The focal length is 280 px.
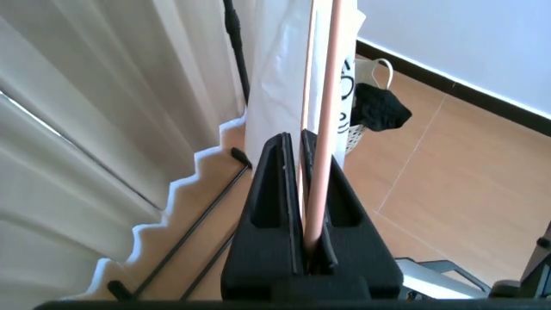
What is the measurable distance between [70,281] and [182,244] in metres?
0.409

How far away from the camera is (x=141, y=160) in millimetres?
1059

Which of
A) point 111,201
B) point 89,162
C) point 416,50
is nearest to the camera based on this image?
point 89,162

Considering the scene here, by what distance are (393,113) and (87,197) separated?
112.6 cm

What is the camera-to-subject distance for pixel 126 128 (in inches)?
36.33

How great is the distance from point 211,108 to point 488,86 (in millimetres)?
1343

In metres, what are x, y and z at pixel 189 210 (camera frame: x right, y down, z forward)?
(-0.375, 0.257, 1.287)

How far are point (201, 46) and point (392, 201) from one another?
1.010 meters

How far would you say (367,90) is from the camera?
1.099m

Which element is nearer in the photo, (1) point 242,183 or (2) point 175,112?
(2) point 175,112

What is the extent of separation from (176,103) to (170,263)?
2.158 ft

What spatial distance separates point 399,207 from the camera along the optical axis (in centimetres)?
122.6

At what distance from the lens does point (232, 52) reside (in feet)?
3.711

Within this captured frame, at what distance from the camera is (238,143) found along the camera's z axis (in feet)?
4.733

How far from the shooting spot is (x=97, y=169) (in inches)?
32.74

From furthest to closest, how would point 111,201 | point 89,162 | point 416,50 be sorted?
point 416,50 → point 111,201 → point 89,162

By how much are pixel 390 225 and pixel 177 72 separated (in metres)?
1.025

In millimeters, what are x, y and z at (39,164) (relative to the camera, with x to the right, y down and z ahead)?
(-619, 30, 747)

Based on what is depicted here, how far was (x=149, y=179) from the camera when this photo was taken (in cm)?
111.5

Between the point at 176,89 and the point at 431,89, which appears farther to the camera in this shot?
the point at 431,89

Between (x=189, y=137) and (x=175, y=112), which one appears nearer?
(x=175, y=112)

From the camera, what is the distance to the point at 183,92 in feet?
3.362

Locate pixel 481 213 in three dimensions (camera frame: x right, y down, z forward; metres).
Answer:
(0.884, 0.250, 1.181)
